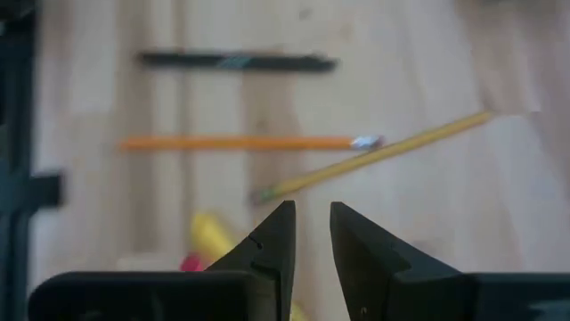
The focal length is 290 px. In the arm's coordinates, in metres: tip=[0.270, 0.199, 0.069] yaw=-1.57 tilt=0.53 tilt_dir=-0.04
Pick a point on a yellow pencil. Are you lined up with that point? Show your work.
Yellow pencil: pixel (372, 156)
Where the gripper would land: (299, 211)
Offset right in the picture: about 0.051 m
Offset up in the picture: about 0.038 m
Picture right, in the arm's axes = (cos(yaw), sin(yaw)) = (cos(-1.57), sin(-1.57)) = (0.001, -1.000)
Picture up, in the arm's axes = (-sin(yaw), cos(yaw)) = (1.000, 0.001)
Move = offset right * picture right + offset up * picture up = 0.051 * (0.001, -1.000) + 0.038 * (1.000, 0.001) = (0.038, -0.051) m
Goal = tip + move = (0.270, 0.199) + (0.038, -0.051) = (0.308, 0.148) m
Length of the move = sqrt(0.038^2 + (-0.051)^2) = 0.064 m
Lined up (within 0.02 m)? 0.064 >= 0.02, so no
